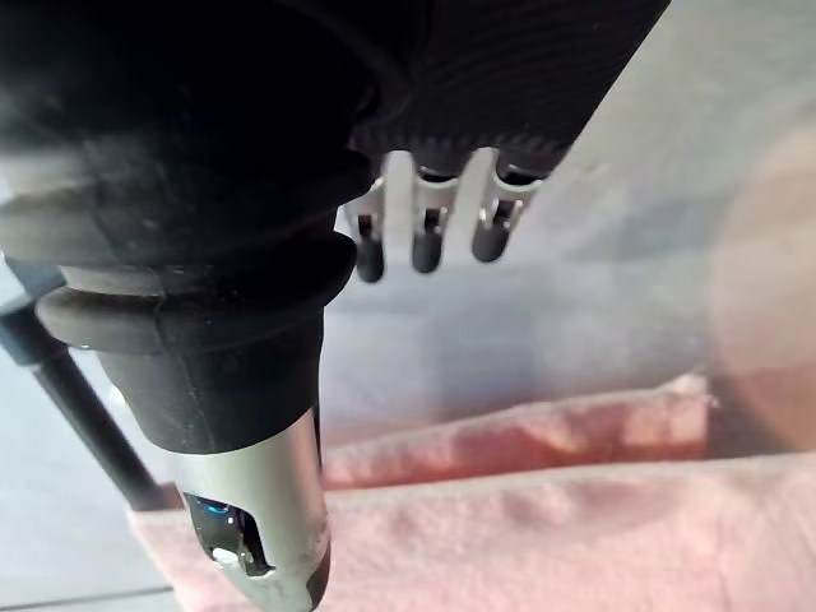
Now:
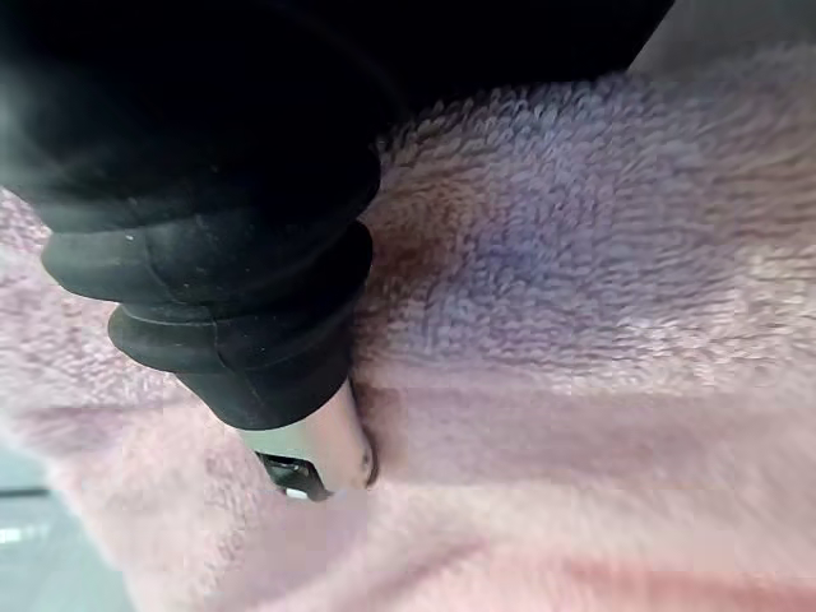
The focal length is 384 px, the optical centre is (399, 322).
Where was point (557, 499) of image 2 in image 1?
out of view
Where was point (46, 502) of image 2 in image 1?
out of view
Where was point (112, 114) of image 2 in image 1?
on the gripper
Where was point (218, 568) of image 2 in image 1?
out of view
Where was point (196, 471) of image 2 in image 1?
out of view
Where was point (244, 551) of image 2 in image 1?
out of view
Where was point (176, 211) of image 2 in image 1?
on the gripper
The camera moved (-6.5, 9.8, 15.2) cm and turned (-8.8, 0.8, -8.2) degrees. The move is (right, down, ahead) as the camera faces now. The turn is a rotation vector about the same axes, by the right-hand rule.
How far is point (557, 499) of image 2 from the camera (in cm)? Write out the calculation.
In image 1: out of view, so can't triangulate
Depth ≈ 10.1 cm
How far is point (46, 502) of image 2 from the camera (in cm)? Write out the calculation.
In image 1: out of view, so can't triangulate
Depth ≈ 12.1 cm
